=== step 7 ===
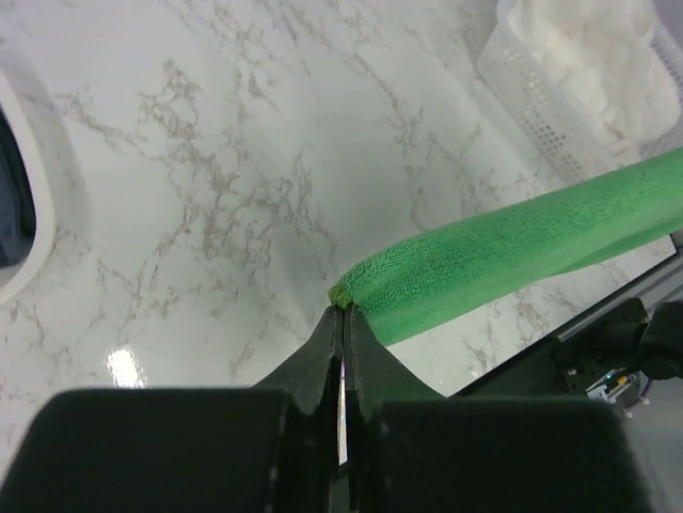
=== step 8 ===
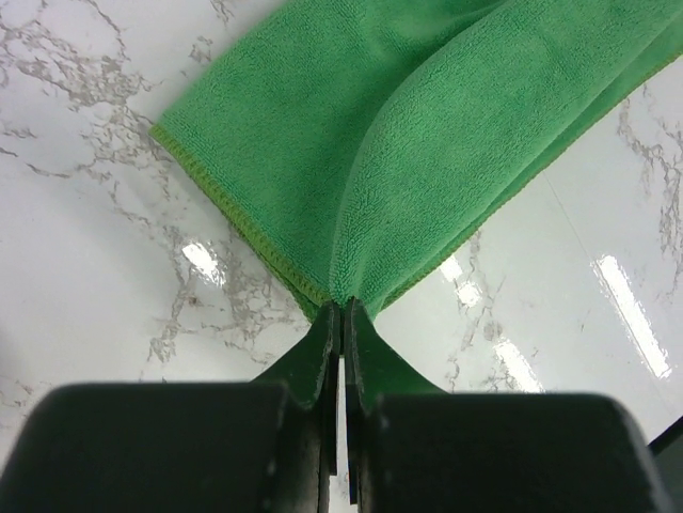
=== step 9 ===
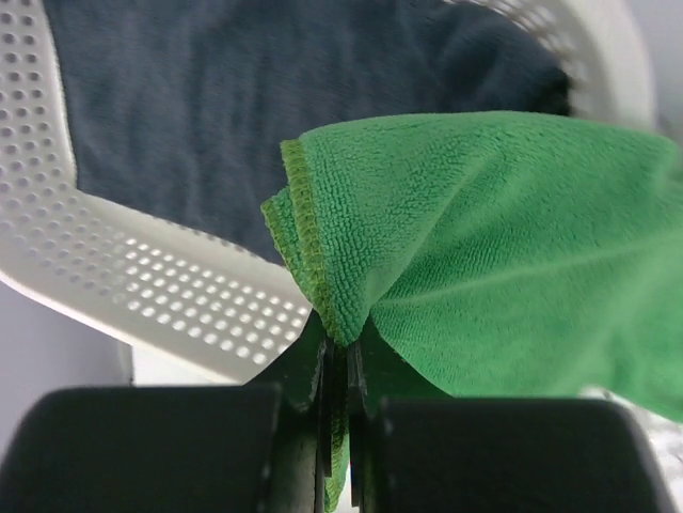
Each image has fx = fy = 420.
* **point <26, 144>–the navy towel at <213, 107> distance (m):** 0.142
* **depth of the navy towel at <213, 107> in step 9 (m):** 0.249
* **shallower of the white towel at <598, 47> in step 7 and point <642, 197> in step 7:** point <642, 197> in step 7
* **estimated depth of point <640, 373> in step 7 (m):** 0.629
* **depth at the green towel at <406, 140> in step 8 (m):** 0.167
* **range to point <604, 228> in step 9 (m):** 0.139
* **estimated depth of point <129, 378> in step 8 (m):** 0.218
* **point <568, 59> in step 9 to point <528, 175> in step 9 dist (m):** 0.050
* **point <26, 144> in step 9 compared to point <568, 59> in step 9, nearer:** point <568, 59> in step 9
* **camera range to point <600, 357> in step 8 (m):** 0.286
